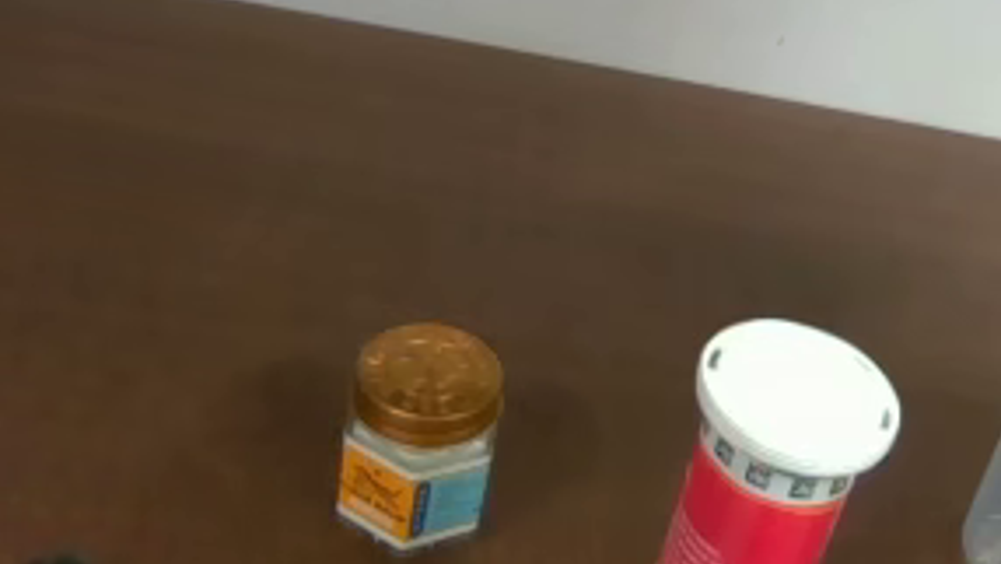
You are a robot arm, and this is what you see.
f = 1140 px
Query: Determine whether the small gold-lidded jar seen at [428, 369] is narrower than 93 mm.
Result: yes
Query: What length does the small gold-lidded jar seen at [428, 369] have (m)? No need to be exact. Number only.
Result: 0.06
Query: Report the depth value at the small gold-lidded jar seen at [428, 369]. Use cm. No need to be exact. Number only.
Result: 30
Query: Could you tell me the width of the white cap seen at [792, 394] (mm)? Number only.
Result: 32
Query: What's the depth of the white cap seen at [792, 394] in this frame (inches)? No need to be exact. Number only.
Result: 7
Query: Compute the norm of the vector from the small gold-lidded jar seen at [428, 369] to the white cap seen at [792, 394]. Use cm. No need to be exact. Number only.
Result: 15
